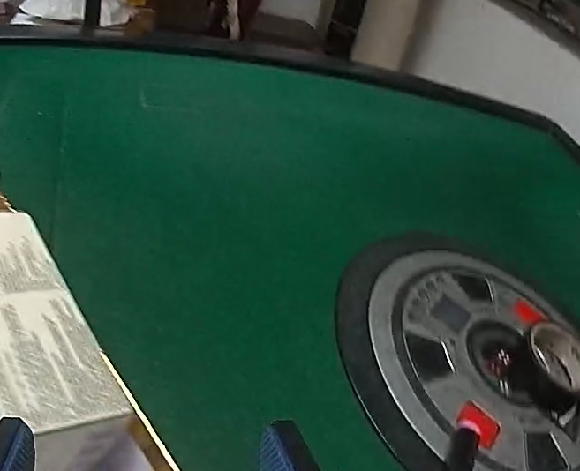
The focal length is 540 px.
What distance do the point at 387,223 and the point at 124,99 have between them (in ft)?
0.775

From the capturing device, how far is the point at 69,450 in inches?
6.01

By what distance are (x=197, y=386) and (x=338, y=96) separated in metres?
0.409

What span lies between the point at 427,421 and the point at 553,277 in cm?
22.9

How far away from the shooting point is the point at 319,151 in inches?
17.72

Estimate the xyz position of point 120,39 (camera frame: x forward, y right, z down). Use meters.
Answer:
(0.534, -0.168, -0.214)

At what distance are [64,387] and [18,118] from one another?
28.8 cm

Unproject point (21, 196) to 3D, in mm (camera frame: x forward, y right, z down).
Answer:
(301, -160, -27)

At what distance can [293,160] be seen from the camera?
425 millimetres

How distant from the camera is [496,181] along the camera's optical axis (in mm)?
532

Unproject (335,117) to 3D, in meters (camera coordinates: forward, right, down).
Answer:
(0.520, 0.048, -0.113)

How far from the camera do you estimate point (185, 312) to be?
10.55 inches

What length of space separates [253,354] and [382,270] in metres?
0.122

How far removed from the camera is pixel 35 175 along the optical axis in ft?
1.049

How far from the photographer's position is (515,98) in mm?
1707

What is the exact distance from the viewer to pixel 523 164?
0.603 meters

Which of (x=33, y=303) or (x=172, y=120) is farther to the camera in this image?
(x=172, y=120)

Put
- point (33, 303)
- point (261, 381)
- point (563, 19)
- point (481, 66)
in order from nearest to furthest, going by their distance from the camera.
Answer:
point (33, 303), point (261, 381), point (563, 19), point (481, 66)

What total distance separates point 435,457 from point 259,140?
280 mm

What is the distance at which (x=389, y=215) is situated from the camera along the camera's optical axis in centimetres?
40.3

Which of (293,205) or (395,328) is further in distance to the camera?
(293,205)

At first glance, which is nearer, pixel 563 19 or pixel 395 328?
pixel 395 328

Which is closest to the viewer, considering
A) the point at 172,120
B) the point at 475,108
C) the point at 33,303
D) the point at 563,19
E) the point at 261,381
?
the point at 33,303
